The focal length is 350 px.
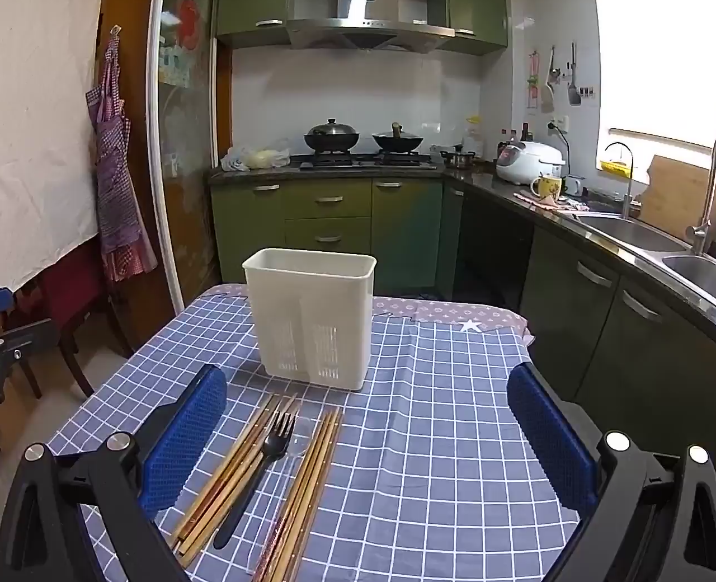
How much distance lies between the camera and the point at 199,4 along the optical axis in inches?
45.51

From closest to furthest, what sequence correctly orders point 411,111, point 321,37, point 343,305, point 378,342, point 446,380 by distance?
1. point 343,305
2. point 446,380
3. point 378,342
4. point 321,37
5. point 411,111

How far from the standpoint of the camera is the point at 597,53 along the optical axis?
0.991 metres

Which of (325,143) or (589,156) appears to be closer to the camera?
(589,156)

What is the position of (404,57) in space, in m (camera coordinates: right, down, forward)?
(0.304, -1.541, 1.895)

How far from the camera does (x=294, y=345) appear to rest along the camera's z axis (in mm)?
399

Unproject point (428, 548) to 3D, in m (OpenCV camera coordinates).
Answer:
(0.058, 0.219, 0.228)

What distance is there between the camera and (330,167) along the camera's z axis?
1755 millimetres

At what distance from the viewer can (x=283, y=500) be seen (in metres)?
0.274

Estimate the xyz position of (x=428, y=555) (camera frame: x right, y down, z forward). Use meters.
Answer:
(0.058, 0.223, 0.221)

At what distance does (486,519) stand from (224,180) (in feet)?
5.955

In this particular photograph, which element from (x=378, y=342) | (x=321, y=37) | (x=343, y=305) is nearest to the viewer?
(x=343, y=305)

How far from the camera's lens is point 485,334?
52.0 cm

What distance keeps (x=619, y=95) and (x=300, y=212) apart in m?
1.690

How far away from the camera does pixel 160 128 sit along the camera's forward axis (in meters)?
1.092

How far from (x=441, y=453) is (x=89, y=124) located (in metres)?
1.524

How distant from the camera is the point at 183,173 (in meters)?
1.377

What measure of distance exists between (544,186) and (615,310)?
0.628 m

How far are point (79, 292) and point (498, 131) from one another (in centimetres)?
244.0

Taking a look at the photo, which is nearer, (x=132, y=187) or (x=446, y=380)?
(x=446, y=380)

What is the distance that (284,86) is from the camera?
191.3 cm

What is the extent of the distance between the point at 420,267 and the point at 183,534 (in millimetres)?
1903

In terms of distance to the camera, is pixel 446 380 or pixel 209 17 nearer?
pixel 446 380
